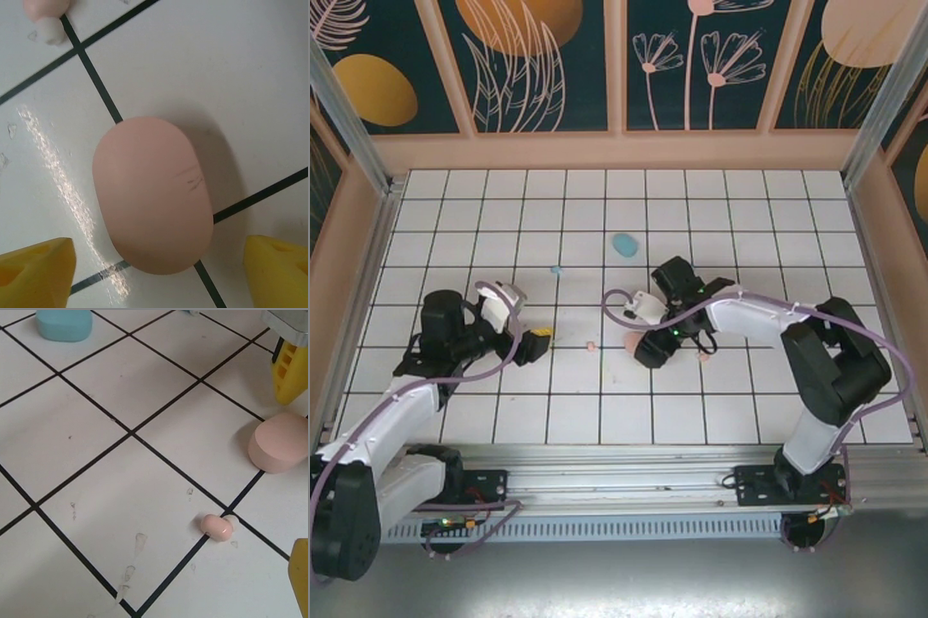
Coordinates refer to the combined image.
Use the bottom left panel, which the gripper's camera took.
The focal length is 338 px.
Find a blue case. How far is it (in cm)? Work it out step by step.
Pixel: (63, 321)
Opposite edges: (36, 322), (92, 322)
Apparent size = 92 - 36 = 56 px
Physical size ~ 5.7 cm
Depth = focal length * physical size / apparent size = 338 * 5.7 / 56 = 34.4 cm
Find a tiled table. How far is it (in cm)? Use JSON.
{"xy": [70, 422], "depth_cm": 29.2}
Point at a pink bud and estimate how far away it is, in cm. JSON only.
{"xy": [216, 526], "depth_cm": 22.6}
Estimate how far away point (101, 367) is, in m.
0.339
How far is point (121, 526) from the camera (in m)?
0.235
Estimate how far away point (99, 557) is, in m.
0.220
